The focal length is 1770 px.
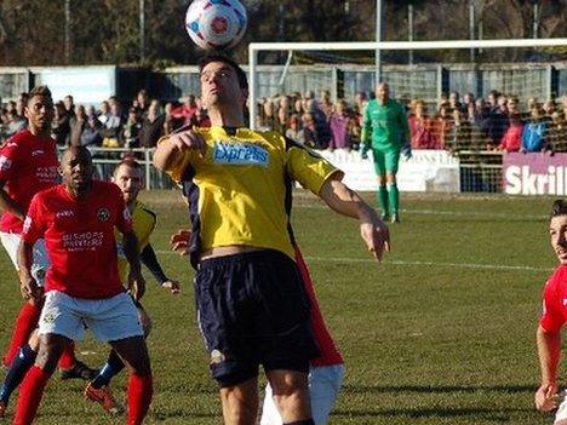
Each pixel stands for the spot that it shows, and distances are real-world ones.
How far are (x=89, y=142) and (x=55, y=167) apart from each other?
23.2 meters

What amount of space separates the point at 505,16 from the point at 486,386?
148 feet

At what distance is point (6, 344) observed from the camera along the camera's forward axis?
13814mm

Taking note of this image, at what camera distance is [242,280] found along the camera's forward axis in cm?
722

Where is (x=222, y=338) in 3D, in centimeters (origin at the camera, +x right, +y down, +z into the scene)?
(-25, 52, 725)

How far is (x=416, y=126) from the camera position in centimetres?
3274

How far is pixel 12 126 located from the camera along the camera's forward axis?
35.9 metres

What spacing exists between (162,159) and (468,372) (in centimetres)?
523

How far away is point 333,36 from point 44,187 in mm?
47881

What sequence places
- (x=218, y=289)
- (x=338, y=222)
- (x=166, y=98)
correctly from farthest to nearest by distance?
(x=166, y=98)
(x=338, y=222)
(x=218, y=289)

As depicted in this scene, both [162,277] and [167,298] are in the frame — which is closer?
[162,277]

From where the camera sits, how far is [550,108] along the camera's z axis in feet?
101

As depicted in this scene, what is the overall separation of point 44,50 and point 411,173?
25277 millimetres

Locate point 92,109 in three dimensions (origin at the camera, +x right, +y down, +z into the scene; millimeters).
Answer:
(-3937, -2125, 36548)

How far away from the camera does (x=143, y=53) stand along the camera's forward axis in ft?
173

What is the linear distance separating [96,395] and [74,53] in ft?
148

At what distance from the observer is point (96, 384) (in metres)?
10.8

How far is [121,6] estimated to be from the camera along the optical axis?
180 feet

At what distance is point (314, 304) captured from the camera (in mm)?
7578

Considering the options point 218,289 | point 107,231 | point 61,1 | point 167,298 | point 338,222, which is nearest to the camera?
point 218,289

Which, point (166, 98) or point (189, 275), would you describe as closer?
point (189, 275)

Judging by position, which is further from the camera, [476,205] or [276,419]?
[476,205]

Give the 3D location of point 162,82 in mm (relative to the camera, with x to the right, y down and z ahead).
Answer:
(-2981, -3206, 43794)
